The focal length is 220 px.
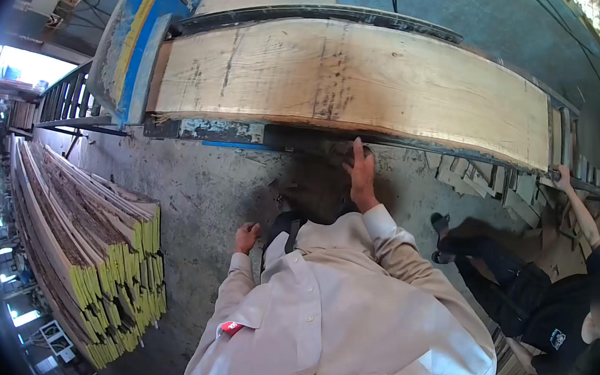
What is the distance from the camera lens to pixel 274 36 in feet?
1.743

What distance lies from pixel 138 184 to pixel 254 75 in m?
1.867

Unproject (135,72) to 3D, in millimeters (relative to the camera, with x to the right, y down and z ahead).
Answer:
(-512, -342, 473)

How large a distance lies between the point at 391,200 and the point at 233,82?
3.991 ft

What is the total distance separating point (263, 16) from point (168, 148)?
4.974ft

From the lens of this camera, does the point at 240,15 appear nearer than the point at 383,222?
No

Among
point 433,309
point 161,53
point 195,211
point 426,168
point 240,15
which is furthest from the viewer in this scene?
point 195,211

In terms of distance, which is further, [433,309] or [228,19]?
[228,19]

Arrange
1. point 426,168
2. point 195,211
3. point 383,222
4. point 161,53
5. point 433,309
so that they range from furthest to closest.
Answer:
point 195,211 → point 426,168 → point 161,53 → point 383,222 → point 433,309

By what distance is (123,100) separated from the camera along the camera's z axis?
1.523 feet

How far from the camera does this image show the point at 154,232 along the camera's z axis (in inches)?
60.94

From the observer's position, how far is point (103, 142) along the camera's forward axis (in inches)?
71.02

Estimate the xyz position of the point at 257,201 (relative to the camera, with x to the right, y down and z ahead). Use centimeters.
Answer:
(-30.1, 10.3, 155.1)

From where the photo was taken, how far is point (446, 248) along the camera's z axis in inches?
51.38

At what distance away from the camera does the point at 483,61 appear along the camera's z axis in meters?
0.428

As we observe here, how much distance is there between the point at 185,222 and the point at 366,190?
165.9cm

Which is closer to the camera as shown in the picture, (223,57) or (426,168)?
(223,57)

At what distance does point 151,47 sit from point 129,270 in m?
1.505

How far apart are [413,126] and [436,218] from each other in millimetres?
1151

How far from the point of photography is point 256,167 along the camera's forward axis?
4.950 feet

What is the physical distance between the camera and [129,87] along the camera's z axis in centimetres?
46.9

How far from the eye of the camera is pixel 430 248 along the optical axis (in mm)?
1343

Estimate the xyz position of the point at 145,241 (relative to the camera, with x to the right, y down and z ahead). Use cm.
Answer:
(-123.4, 44.4, 143.5)
